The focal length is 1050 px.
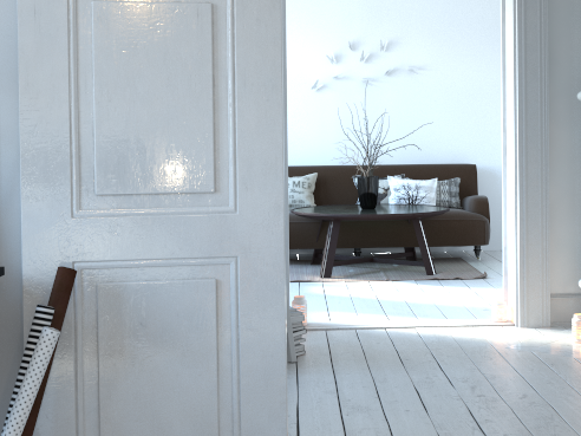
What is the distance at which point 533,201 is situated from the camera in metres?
5.83

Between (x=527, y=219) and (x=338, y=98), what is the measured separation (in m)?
4.21

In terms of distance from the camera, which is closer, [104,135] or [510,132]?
[104,135]

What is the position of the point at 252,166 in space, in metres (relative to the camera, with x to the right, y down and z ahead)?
(-0.10, -0.14, 2.76)

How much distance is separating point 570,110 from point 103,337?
385 cm

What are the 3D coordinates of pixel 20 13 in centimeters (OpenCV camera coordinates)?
(-67, -51, 264)

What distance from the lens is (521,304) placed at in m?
5.88

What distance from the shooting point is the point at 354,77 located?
9783 millimetres

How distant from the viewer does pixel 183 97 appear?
2716 mm

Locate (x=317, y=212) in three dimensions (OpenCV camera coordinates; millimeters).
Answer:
(213, -49, 8341)

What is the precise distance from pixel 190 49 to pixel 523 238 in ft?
11.7

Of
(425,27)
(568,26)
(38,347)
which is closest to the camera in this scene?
(38,347)

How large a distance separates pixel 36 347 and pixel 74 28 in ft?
2.63

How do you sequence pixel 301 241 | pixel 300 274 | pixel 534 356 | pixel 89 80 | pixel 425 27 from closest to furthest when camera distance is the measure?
pixel 89 80
pixel 534 356
pixel 300 274
pixel 301 241
pixel 425 27

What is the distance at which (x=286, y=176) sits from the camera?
578 cm

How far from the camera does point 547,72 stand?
5.78 metres

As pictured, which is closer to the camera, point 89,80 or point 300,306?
point 89,80

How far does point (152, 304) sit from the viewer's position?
2.74 meters

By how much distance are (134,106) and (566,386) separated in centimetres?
259

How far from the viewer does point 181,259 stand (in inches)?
108

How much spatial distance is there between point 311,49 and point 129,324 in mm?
7298

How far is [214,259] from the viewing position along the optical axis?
276 centimetres

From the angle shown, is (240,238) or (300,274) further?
(300,274)
